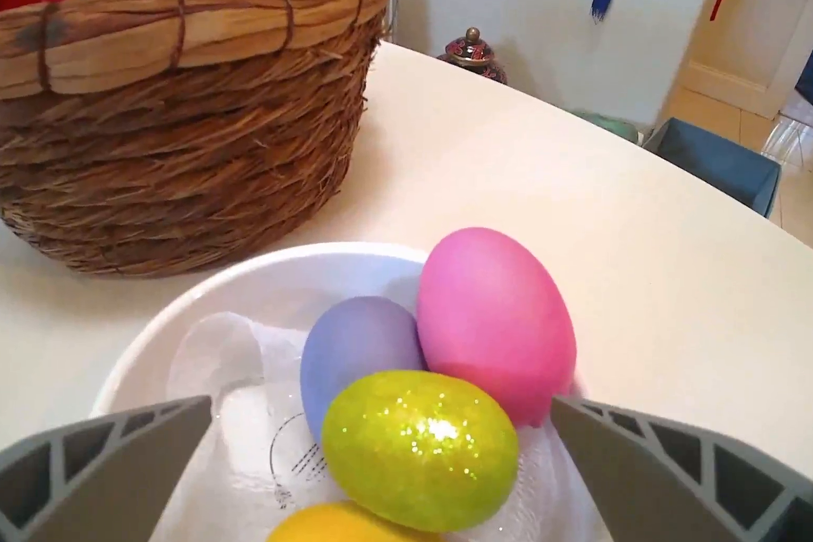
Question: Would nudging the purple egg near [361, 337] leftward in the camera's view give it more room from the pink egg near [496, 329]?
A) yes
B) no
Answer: A

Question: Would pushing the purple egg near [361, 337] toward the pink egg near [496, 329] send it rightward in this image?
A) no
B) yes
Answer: B

